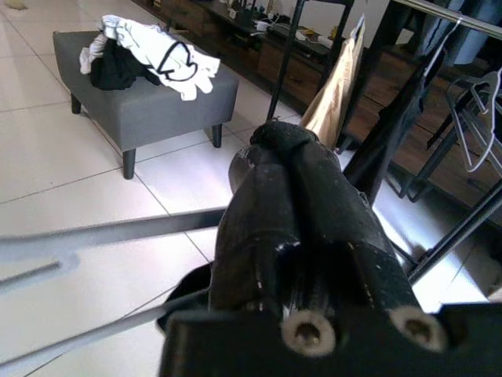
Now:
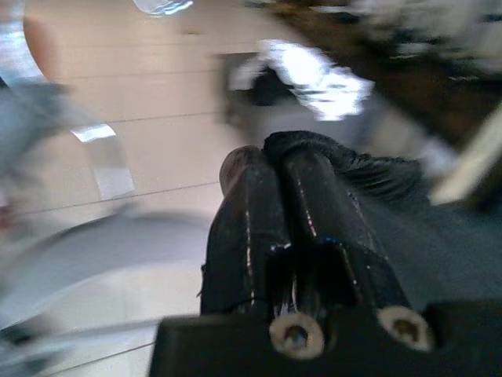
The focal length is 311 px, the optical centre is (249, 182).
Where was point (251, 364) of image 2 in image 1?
on the gripper
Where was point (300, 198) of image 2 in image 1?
on the gripper
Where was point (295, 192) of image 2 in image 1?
on the gripper
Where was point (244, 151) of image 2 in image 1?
on the gripper
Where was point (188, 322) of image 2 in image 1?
on the gripper
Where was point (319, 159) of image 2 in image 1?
on the gripper
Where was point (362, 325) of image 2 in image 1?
on the gripper
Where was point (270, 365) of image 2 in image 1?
on the gripper
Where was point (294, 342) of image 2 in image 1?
on the gripper
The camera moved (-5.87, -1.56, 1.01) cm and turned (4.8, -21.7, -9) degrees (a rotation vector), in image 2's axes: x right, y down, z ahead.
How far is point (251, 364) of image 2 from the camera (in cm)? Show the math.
Same point in image 1: it moves with the camera, so can't triangulate
Depth ≈ 5.4 cm
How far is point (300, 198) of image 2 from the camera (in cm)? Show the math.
Same point in image 1: it moves with the camera, so can't triangulate
Depth ≈ 7.0 cm
